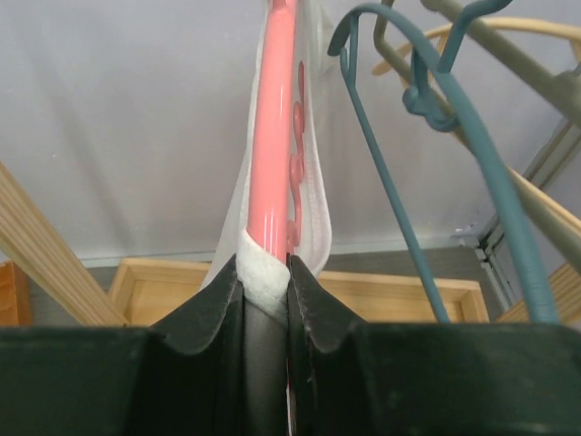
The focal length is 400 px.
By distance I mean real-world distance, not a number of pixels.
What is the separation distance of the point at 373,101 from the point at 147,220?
1.285ft

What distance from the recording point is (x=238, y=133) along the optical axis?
1.708 ft

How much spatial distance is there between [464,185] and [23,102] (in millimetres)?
634

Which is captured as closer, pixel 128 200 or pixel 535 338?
pixel 535 338

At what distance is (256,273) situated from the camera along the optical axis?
0.11 m

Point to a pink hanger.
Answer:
(275,119)

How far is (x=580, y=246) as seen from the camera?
22.4 cm

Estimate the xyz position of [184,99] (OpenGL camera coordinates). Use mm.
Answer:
(-128, 142, -472)

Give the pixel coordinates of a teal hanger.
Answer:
[429, 99]

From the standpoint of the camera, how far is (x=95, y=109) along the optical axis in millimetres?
466

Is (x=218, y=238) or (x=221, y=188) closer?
(x=221, y=188)

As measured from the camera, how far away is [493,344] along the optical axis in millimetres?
34

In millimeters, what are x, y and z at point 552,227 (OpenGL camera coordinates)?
(149, -5, -232)

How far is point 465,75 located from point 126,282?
0.56 meters

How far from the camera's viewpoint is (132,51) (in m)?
0.42

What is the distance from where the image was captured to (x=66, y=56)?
1.352 feet

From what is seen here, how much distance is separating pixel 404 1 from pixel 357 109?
16.5cm

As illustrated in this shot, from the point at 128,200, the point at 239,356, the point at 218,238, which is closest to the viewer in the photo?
the point at 239,356

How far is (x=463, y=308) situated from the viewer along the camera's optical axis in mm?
643
